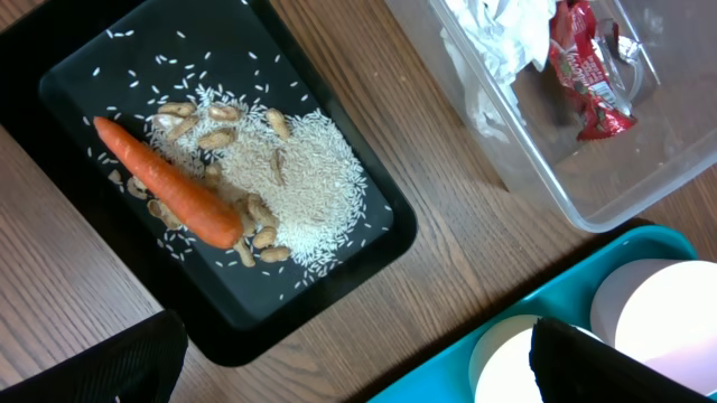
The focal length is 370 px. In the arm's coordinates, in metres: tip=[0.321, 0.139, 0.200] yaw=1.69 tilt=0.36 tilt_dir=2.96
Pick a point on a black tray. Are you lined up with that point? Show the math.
Black tray: at (235, 330)
Spot straight below the gripper: (331, 215)
Offset right in the picture ≈ -0.079 m
Offset up in the picture ≈ -0.097 m
Picture right, in the arm's axes = (cos(yaw), sin(yaw)) = (cos(1.69), sin(1.69)) = (-0.119, 0.993)
Picture up, in the arm's axes = (-sin(yaw), cos(yaw)) = (-0.993, -0.119)
Move = offset right × picture right + offset up × picture up = -0.079 × (-0.119, 0.993) + (-0.097) × (-0.993, -0.119) = (0.106, -0.067) m
Target = tip + move = (0.321, 0.139) + (0.106, -0.067) = (0.427, 0.072) m
Length of the move = √(0.106² + (-0.067)²) = 0.125 m
Lined up (within 0.02 m)? 0.125 ≥ 0.02, so no
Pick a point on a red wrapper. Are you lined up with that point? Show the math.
Red wrapper: at (576, 62)
Spot straight below the gripper: (331, 215)
Offset right in the picture ≈ 0.169 m
Offset up in the picture ≈ 0.115 m
Picture right, in the arm's axes = (cos(yaw), sin(yaw)) = (cos(1.69), sin(1.69)) = (-0.119, 0.993)
Picture up, in the arm's axes = (-sin(yaw), cos(yaw)) = (-0.993, -0.119)
Move = offset right × picture right + offset up × picture up = 0.169 × (-0.119, 0.993) + 0.115 × (-0.993, -0.119) = (-0.134, 0.154) m
Target = tip + move = (0.321, 0.139) + (-0.134, 0.154) = (0.187, 0.293) m
Length of the move = √((-0.134)² + 0.154²) = 0.204 m
Lined up (within 0.02 m)? 0.204 ≥ 0.02, so no
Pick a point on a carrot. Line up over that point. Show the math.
Carrot: at (197, 207)
Spot straight below the gripper: (331, 215)
Offset right in the picture ≈ -0.094 m
Offset up in the picture ≈ 0.010 m
Picture right, in the arm's axes = (cos(yaw), sin(yaw)) = (cos(1.69), sin(1.69)) = (-0.119, 0.993)
Picture up, in the arm's axes = (-sin(yaw), cos(yaw)) = (-0.993, -0.119)
Move = offset right × picture right + offset up × picture up = -0.094 × (-0.119, 0.993) + 0.010 × (-0.993, -0.119) = (0.001, -0.095) m
Target = tip + move = (0.321, 0.139) + (0.001, -0.095) = (0.322, 0.044) m
Length of the move = √(0.001² + (-0.095)²) = 0.095 m
Lined up already (within 0.02 m)? 0.095 ≥ 0.02, so no
